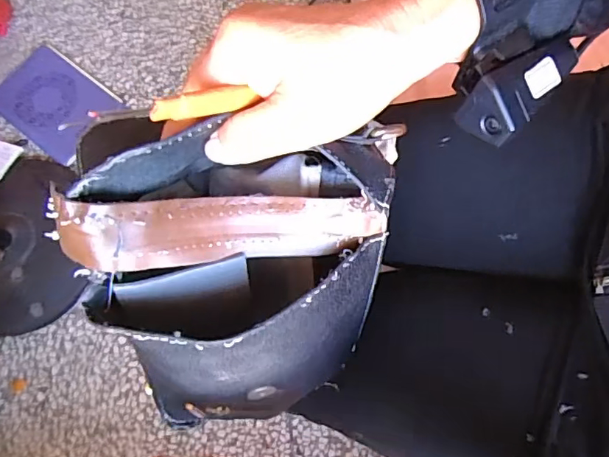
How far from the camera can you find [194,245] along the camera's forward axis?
261mm

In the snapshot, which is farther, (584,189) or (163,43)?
(163,43)

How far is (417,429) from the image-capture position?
404 mm

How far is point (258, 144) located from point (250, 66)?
0.033 metres

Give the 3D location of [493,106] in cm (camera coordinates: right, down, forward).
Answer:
(9.1, -5.9, 24.3)

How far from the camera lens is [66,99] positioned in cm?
112.3

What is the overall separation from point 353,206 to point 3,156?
105.7 centimetres

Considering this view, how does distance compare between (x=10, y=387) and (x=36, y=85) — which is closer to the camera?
(x=10, y=387)

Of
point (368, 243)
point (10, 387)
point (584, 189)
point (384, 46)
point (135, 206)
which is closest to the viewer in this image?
point (384, 46)

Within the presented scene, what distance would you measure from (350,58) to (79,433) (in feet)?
3.215

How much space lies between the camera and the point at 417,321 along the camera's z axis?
430 millimetres

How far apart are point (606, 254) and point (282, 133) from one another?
0.822 feet

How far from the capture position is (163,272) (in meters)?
0.259

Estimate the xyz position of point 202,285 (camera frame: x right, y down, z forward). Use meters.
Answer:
(-0.053, 0.030, 0.275)

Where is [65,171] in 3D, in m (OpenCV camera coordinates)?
(-0.488, -0.117, 1.098)

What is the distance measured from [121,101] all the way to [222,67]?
3.218ft

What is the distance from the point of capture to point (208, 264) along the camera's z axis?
0.876ft

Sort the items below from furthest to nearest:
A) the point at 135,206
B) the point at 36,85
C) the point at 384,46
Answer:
1. the point at 36,85
2. the point at 135,206
3. the point at 384,46

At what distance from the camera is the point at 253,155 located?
23.8cm

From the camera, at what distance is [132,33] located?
1.162 m

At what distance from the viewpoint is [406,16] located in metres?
0.221

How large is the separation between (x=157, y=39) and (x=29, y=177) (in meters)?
0.394

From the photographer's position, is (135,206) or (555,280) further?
(555,280)
